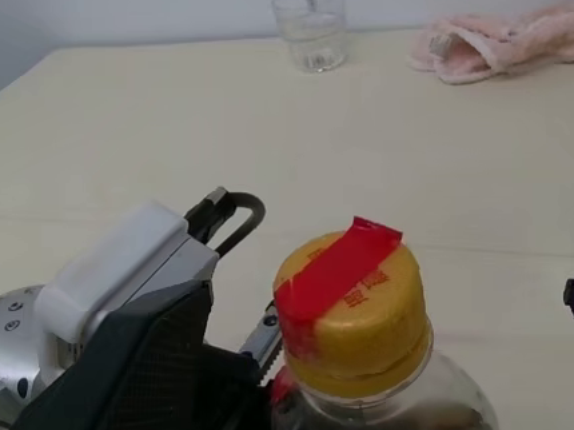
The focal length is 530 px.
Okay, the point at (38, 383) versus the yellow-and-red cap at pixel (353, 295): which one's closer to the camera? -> yellow-and-red cap at pixel (353, 295)
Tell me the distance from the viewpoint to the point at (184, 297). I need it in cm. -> 8.8
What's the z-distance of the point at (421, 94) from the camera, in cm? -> 53.9
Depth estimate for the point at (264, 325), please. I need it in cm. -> 20.4
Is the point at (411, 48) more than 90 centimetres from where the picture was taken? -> No
